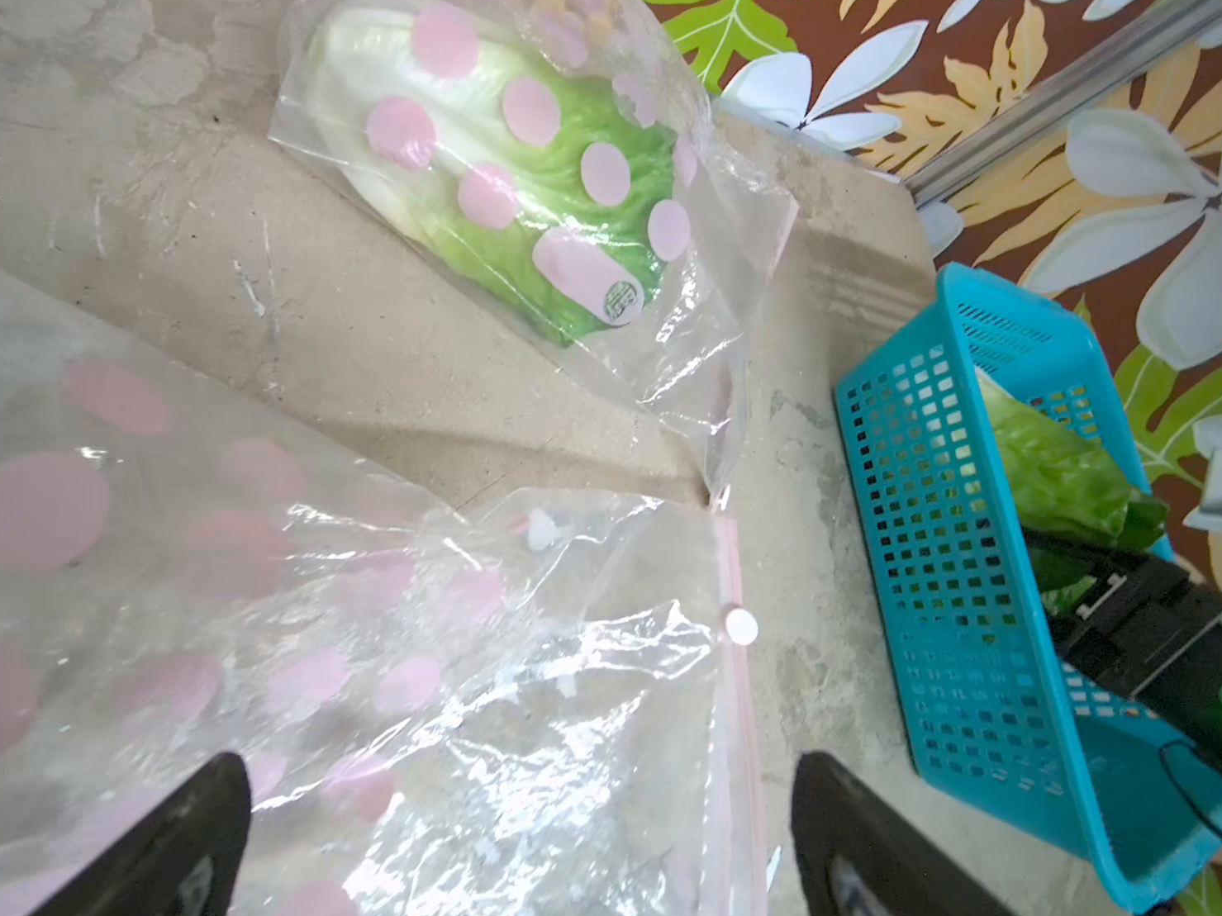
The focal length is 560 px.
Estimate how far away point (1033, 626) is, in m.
0.299
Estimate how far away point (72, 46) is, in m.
0.236
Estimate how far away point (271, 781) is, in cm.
20.7
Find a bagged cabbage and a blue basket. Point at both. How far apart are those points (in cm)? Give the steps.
Bagged cabbage: at (512, 124), depth ≈ 23.3 cm
Blue basket: at (1030, 743), depth ≈ 30.8 cm
Difference across the image ≈ 39.8 cm
Depth difference = 30.8 − 23.3 = 7.5 cm
Total distance = √(difference across the image² + depth difference²) = √(39.8² + 7.5²) = 40.5 cm
